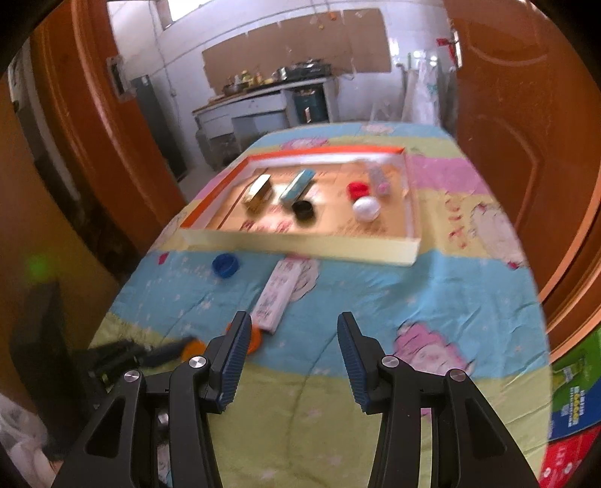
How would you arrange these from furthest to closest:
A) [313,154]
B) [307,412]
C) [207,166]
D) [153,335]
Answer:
1. [207,166]
2. [313,154]
3. [153,335]
4. [307,412]

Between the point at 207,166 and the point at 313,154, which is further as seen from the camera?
the point at 207,166

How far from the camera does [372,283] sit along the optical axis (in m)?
0.21

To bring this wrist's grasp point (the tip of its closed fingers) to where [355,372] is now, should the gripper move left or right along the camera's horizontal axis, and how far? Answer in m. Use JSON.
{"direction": "right", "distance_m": 0.022}

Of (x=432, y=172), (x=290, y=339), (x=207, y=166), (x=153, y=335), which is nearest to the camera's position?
(x=290, y=339)

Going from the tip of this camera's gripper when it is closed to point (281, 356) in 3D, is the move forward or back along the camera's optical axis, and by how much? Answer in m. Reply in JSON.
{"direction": "forward", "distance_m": 0.048}

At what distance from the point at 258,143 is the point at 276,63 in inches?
68.97

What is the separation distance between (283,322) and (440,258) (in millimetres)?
164

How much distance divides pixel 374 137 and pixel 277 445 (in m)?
0.56

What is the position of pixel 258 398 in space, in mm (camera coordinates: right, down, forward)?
(-29, 110, 155)

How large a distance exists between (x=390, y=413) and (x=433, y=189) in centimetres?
32.5

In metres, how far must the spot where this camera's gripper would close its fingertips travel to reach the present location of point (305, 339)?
0.06

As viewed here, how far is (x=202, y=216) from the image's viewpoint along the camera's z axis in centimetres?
33.6

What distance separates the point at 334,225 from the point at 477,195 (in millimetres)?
233

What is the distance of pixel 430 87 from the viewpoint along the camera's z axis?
918mm

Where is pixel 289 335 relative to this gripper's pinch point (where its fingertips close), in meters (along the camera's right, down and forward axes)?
(-0.007, 0.030, 0.060)

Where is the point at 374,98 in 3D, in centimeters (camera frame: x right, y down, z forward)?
(67.8, -137.5, 158.1)

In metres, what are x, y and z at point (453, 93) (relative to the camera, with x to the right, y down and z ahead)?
(1.032, -1.078, 0.969)

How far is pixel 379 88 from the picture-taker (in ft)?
4.93

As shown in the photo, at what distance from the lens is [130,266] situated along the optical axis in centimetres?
31.7

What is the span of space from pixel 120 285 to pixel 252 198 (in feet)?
0.88

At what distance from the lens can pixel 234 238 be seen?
0.27 metres

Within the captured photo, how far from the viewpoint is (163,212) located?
1.217 feet

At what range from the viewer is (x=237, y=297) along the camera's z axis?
230 mm

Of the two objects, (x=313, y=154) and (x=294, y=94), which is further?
(x=294, y=94)

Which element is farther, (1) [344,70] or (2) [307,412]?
(1) [344,70]

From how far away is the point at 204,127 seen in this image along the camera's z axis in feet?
5.77
